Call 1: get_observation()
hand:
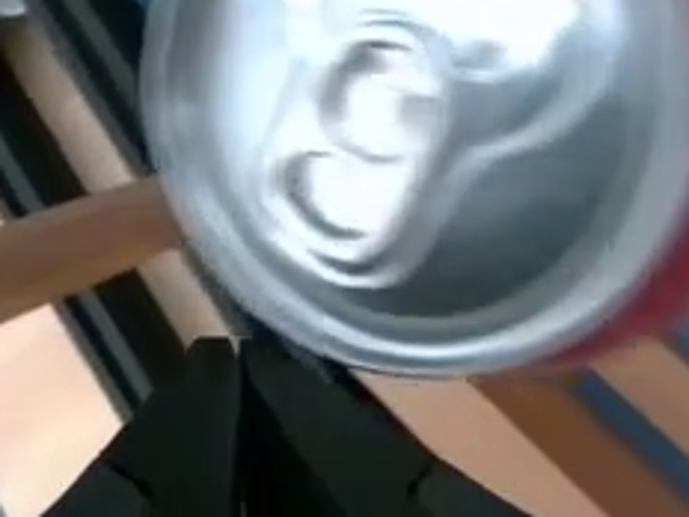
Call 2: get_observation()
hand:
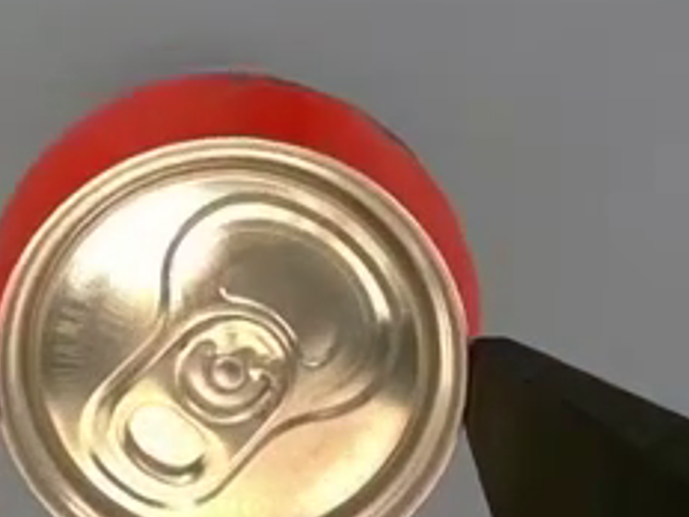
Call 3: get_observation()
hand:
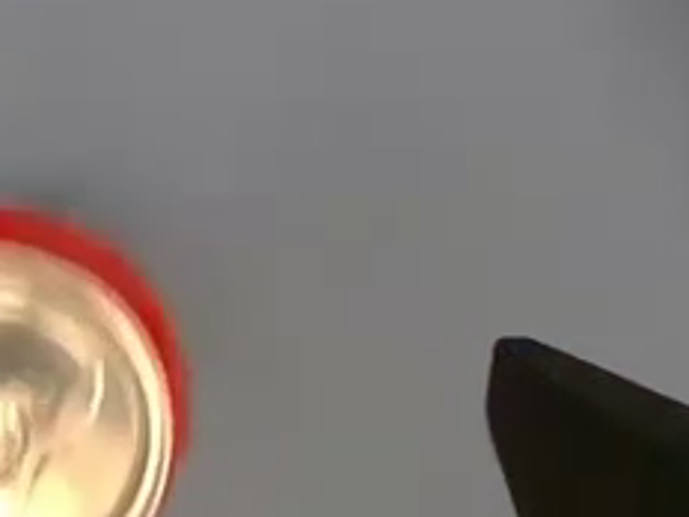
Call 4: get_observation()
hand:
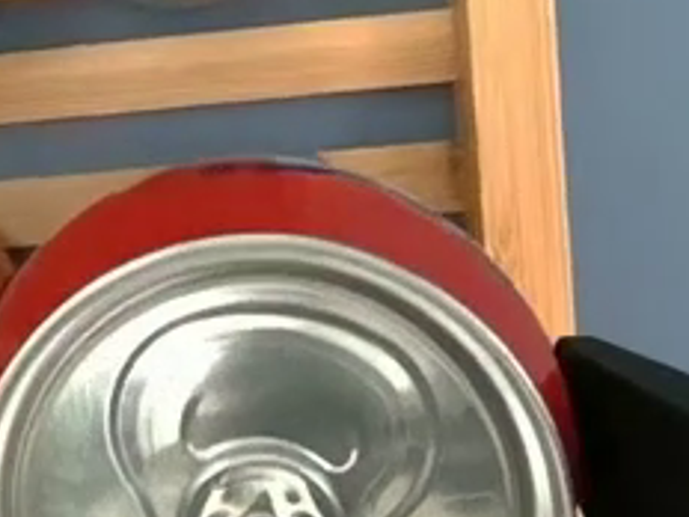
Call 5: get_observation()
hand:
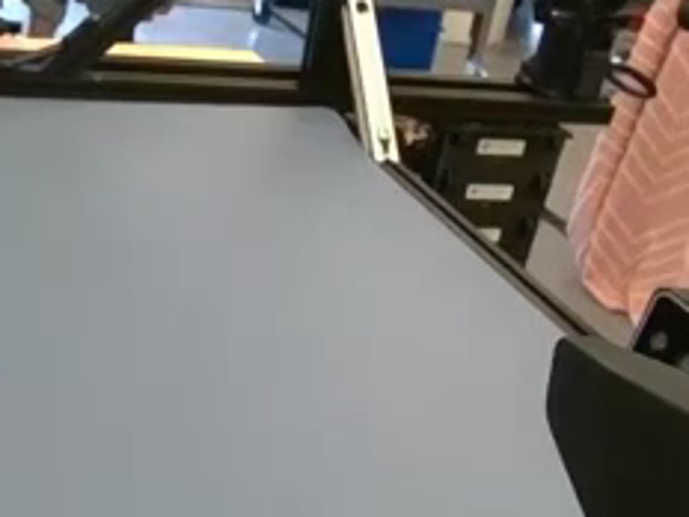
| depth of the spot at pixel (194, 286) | 522 mm. |
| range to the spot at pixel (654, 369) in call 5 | 104 mm. |
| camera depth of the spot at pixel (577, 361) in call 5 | 110 mm. |
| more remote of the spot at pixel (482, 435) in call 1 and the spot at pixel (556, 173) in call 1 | The spot at pixel (482, 435) in call 1. |
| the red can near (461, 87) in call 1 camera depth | 91 mm. |
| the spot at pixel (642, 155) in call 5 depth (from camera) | 2720 mm. |
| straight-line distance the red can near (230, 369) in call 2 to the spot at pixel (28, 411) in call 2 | 26 mm. |
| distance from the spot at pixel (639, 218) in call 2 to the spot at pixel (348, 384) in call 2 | 174 mm. |
